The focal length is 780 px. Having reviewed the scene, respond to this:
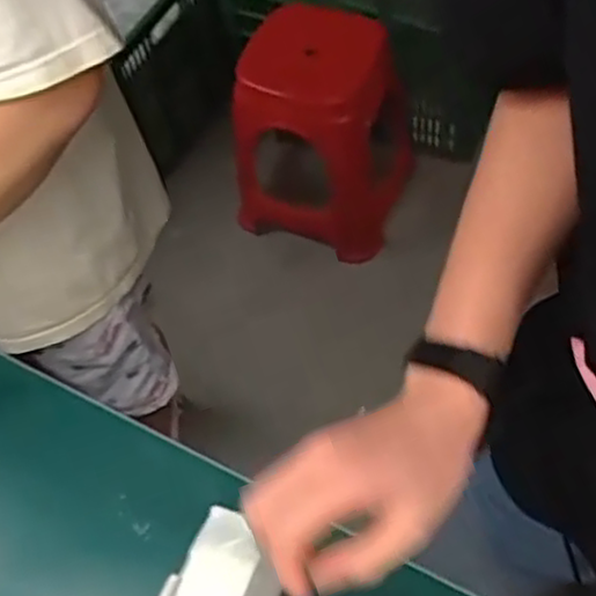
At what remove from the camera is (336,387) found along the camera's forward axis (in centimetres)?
178.4

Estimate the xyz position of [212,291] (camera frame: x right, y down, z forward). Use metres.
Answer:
(-0.191, -0.015, 1.782)

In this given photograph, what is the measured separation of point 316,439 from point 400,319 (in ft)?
4.64

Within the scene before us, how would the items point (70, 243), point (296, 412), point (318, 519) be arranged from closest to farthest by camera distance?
point (318, 519) < point (70, 243) < point (296, 412)

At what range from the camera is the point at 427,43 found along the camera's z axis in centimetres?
166.1

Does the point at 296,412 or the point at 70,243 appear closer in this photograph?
the point at 70,243

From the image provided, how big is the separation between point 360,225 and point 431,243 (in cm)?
19.2

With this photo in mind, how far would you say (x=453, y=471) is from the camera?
0.45 metres

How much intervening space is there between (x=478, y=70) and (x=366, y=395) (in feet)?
2.54

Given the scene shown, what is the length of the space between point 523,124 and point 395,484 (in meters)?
0.22

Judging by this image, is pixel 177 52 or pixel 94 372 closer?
pixel 94 372

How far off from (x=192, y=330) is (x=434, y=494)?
1339mm

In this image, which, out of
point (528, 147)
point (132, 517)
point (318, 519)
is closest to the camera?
point (318, 519)

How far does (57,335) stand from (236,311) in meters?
0.84

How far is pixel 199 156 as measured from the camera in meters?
1.89

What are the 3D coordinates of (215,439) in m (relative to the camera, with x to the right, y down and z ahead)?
(-0.171, 0.297, 1.654)

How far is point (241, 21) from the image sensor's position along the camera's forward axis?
1863 millimetres

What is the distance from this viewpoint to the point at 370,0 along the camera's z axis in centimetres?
157.0

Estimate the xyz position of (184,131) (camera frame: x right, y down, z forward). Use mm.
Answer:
(-286, -424, 2012)

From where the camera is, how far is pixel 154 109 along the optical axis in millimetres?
1920

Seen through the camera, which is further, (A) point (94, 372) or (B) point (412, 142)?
(B) point (412, 142)

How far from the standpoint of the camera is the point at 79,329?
3.175 ft

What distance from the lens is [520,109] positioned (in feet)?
1.52
